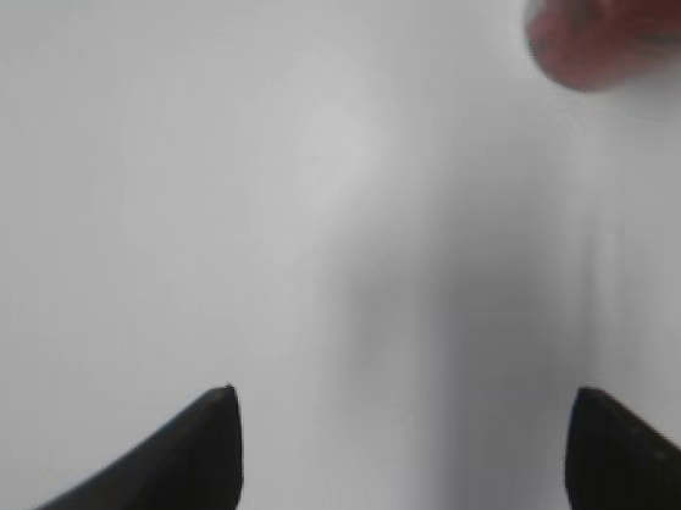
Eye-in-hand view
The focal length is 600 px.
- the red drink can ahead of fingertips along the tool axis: 13.4cm
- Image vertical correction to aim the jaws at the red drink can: up
